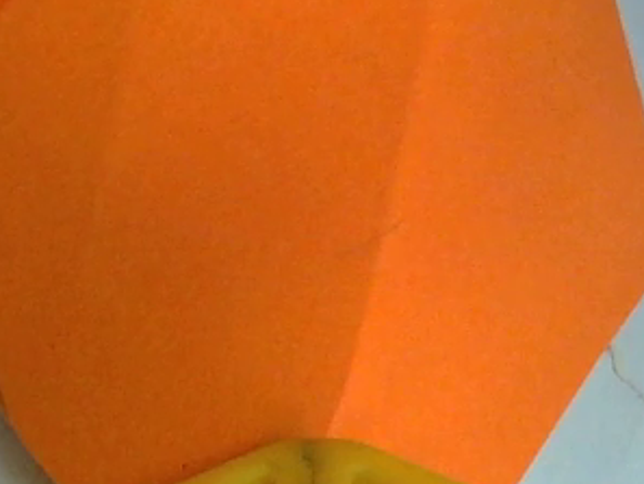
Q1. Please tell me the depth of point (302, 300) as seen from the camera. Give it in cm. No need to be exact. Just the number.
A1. 9

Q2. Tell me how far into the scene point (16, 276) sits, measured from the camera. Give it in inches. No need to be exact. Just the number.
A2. 3

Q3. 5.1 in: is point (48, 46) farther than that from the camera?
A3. no

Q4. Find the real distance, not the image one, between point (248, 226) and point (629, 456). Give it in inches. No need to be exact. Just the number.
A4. 4

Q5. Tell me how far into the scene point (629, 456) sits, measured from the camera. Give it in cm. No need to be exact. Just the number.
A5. 16

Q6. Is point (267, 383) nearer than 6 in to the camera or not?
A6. yes

